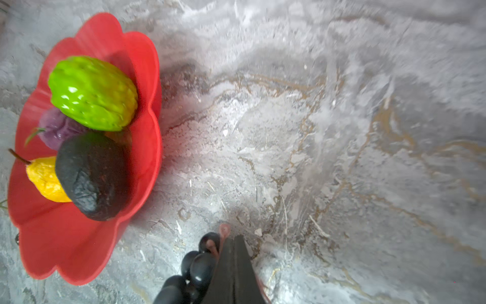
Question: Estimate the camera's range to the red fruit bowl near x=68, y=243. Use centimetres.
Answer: ~17.8 centimetres

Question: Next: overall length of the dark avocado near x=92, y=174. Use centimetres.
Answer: ~8.4 centimetres

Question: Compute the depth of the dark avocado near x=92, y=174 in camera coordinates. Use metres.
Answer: ~0.160 metres

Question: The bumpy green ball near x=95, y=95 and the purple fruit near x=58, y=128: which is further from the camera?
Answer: the purple fruit

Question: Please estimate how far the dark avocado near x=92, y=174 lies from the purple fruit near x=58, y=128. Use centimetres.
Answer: ~8.1 centimetres

